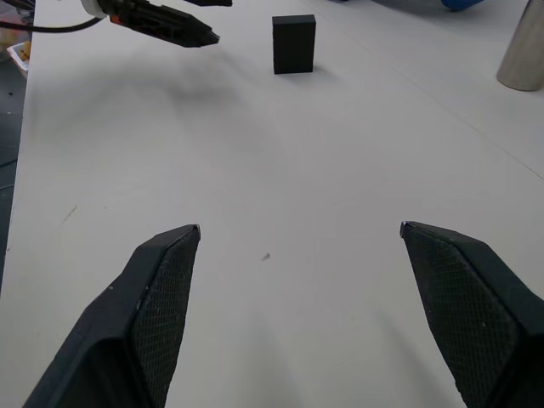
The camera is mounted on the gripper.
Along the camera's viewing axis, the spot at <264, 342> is 0.177 m out.
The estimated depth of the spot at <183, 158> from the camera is 0.282 m.
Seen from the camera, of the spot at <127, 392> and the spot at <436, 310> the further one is the spot at <436, 310>.
